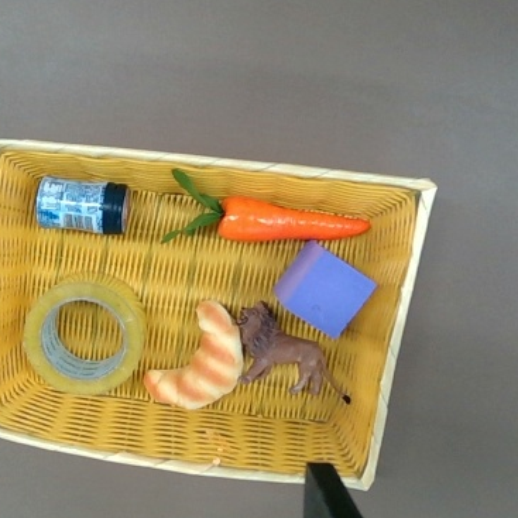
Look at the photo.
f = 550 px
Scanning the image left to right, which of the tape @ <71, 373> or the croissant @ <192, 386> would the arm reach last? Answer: the croissant
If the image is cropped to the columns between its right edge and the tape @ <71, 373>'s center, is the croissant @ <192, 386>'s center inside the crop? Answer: yes
